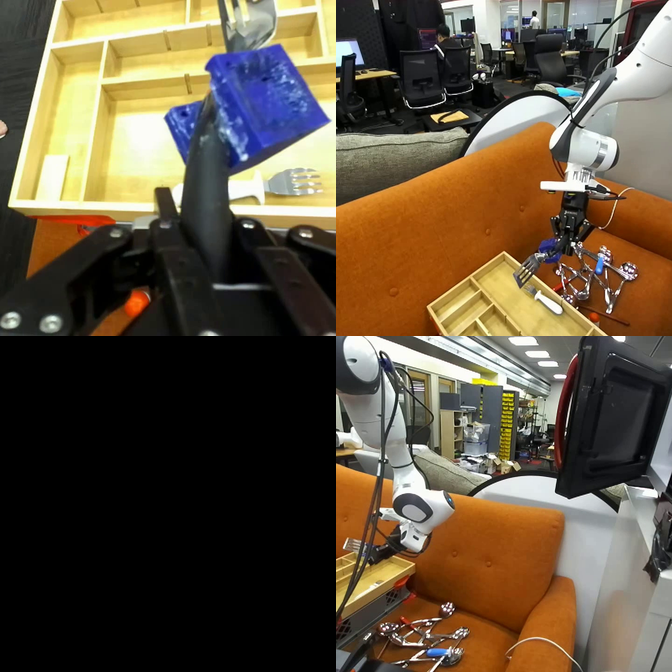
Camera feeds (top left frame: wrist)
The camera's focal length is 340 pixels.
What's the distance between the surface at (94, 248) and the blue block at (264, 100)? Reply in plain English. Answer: The segment joining the surface at (94, 248) and the blue block at (264, 100) has a length of 3.5 inches.
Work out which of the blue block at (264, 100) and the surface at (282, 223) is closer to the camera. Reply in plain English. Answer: Between the blue block at (264, 100) and the surface at (282, 223), the one that comes first in depth is the blue block at (264, 100).
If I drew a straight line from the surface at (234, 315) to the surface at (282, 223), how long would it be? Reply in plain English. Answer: The direct distance between the surface at (234, 315) and the surface at (282, 223) works out to 9.5 inches.
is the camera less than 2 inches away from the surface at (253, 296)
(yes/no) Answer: no
